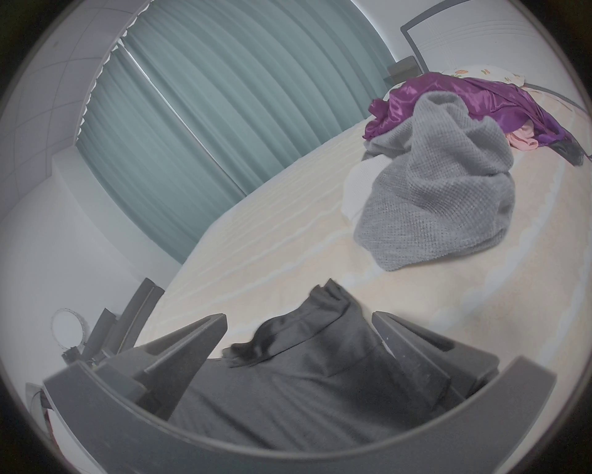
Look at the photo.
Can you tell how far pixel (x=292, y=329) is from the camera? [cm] approx. 14.3 cm
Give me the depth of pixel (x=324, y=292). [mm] approx. 154 mm
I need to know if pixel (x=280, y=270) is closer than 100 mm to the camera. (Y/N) N
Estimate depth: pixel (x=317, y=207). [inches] approx. 12.5 in
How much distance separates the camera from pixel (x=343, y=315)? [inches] approx. 5.1 in
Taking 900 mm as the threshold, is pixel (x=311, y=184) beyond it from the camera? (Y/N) N
